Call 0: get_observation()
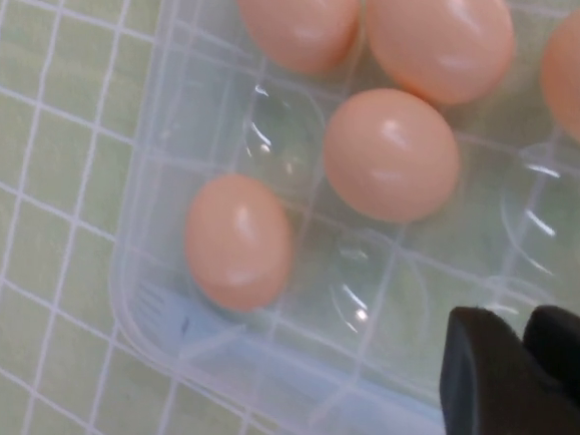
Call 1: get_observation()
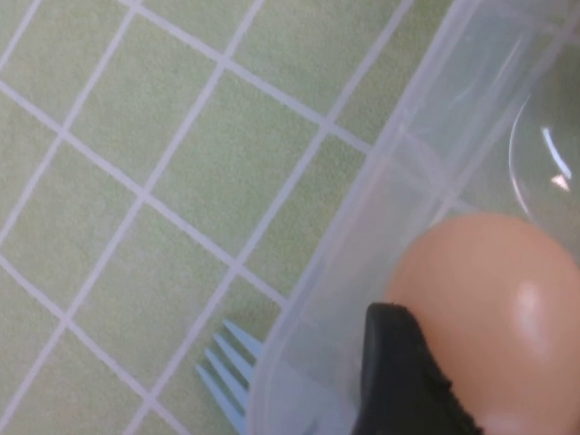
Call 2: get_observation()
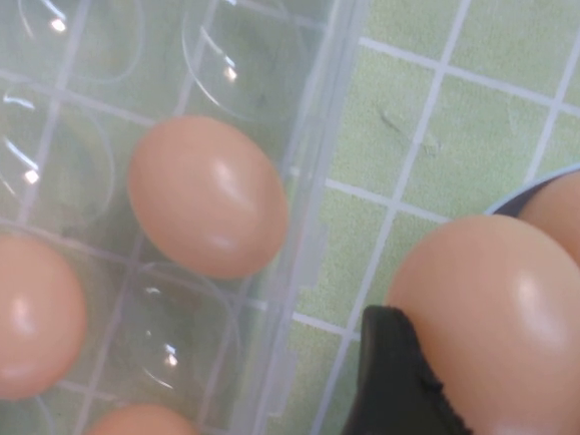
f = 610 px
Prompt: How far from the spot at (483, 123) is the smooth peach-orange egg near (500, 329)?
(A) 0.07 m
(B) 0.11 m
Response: B

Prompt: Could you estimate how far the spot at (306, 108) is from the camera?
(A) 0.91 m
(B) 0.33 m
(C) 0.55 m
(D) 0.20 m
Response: D

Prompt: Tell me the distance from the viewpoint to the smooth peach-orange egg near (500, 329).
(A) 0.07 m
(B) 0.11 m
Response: B

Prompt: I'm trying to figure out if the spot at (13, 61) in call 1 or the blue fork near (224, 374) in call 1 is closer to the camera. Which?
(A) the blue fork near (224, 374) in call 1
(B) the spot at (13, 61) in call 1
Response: A

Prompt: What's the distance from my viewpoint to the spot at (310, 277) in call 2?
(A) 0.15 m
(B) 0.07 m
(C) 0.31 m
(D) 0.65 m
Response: A

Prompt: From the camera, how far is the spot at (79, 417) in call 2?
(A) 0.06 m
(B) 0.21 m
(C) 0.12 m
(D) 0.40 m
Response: B

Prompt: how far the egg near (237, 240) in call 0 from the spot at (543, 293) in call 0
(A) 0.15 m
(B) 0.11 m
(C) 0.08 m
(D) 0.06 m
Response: B

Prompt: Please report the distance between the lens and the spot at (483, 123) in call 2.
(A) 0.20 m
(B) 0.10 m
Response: A

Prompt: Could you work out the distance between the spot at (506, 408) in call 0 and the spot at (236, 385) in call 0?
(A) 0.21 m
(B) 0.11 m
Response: A

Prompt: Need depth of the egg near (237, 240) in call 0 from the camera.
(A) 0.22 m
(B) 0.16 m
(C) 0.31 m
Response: A

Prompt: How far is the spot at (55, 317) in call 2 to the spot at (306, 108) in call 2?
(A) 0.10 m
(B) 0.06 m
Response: A

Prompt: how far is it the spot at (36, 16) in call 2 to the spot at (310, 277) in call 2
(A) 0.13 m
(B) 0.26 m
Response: A

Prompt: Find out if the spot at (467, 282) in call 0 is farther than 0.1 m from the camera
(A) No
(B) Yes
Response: B

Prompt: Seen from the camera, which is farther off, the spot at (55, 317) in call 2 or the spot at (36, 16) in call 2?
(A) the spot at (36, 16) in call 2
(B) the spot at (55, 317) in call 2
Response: A

